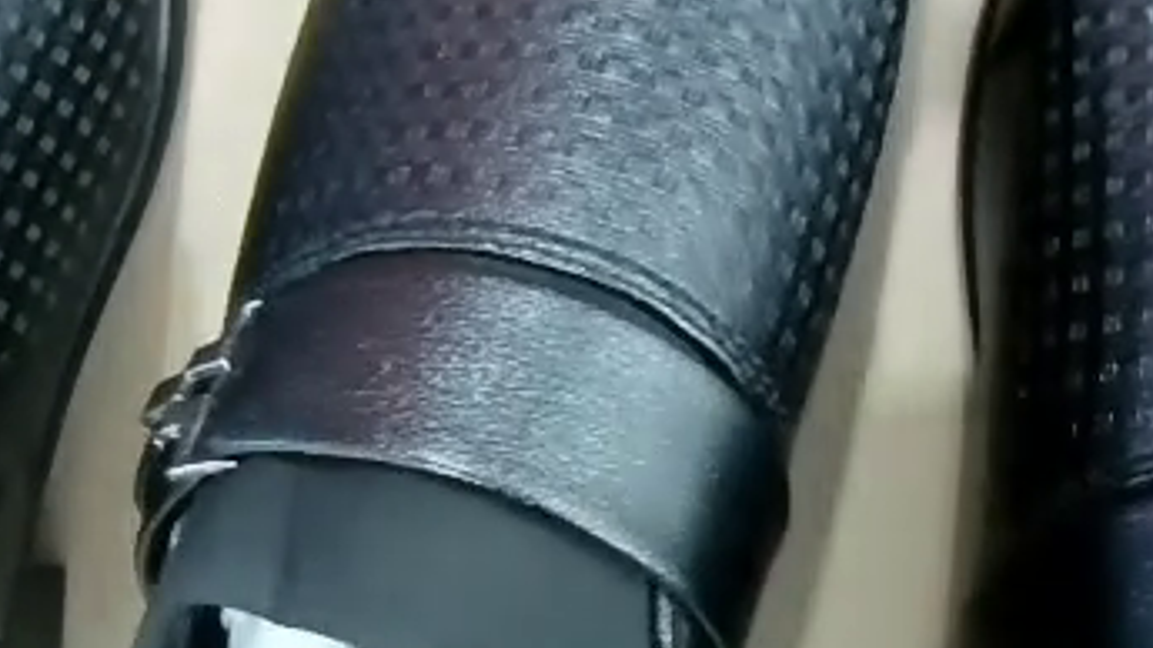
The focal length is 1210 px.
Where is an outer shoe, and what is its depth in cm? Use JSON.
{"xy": [469, 449], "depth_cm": 11.1}
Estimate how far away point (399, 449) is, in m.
0.111
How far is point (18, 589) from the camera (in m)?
0.188
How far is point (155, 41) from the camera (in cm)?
18.1
